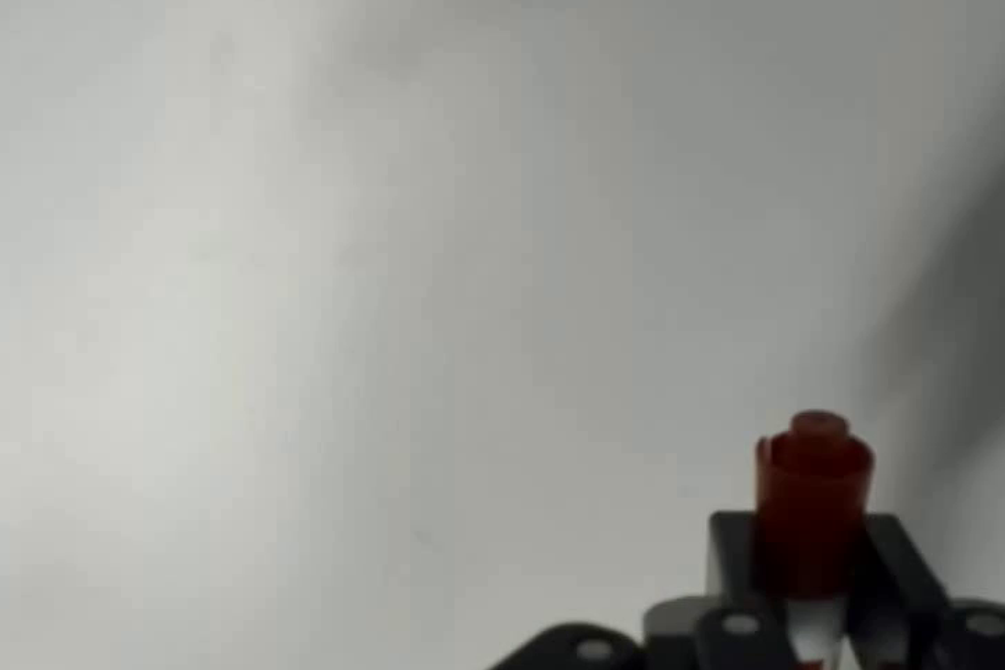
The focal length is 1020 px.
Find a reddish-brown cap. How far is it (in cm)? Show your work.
Pixel: (816, 462)
Edges: (815, 412), (815, 597)
Apparent size = 597 - 412 = 185 px
True size ≈ 2.9 cm
Distance = focal length · true size / apparent size = 1020 · 2.9 / 185 = 16.0 cm
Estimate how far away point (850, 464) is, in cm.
16.0
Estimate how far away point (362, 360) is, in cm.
22.6
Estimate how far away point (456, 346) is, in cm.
22.2
